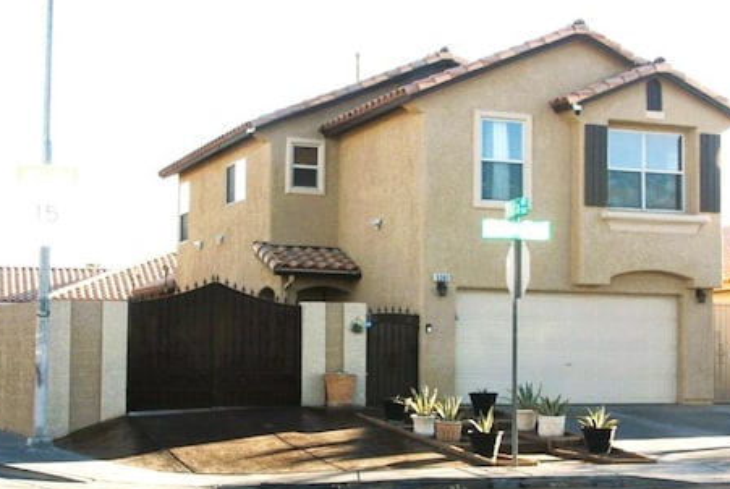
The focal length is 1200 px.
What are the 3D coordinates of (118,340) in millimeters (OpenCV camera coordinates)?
(-4126, 1614, 20328)

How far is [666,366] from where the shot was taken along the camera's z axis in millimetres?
24289

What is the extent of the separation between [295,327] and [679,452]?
7122 mm

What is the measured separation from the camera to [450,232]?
2244 cm

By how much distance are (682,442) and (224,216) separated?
1458 centimetres

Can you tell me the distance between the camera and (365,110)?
2452 cm

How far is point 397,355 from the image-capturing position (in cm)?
2216

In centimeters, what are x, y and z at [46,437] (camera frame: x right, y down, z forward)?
(-501, 304, 1909)

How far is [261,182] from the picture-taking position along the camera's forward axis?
27533mm

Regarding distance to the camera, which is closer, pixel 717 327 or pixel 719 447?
pixel 719 447

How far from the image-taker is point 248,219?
28.3 m

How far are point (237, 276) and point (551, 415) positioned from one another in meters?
12.2

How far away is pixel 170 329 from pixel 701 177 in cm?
1085

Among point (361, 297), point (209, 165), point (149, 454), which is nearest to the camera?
point (149, 454)

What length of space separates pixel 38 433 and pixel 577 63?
12452 millimetres

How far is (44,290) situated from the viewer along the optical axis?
1906 cm

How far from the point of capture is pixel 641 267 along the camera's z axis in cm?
2348

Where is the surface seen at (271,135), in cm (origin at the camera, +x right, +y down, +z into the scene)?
(-209, -243, 2679)

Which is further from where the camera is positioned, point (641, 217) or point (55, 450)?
point (641, 217)

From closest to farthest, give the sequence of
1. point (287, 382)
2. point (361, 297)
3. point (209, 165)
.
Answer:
point (287, 382), point (361, 297), point (209, 165)

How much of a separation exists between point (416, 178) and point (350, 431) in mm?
5686

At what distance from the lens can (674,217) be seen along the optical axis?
23622mm
